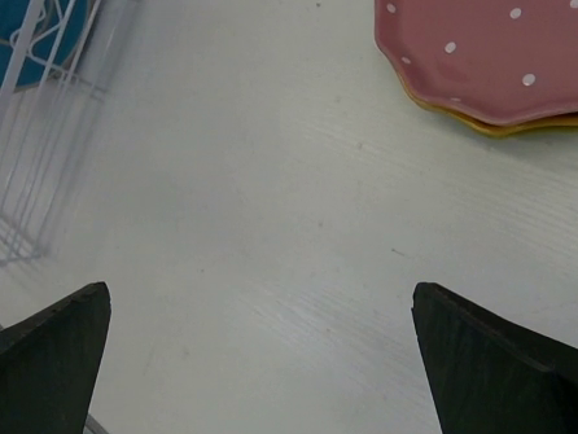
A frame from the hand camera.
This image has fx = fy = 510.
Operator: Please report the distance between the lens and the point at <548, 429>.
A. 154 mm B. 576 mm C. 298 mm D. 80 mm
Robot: D.
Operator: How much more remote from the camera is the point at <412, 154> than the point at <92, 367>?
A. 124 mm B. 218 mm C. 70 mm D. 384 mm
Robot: B.
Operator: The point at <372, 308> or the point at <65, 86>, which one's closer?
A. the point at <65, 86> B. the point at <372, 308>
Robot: B.
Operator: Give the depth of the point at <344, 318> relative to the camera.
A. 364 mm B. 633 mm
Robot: A.
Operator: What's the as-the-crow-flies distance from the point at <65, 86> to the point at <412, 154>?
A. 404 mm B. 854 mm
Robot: A.
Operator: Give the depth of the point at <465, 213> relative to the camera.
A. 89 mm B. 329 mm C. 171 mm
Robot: B.
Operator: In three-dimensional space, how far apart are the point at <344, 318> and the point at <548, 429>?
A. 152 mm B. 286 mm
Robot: B.
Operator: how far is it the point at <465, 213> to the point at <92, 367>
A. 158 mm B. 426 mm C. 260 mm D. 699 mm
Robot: C.
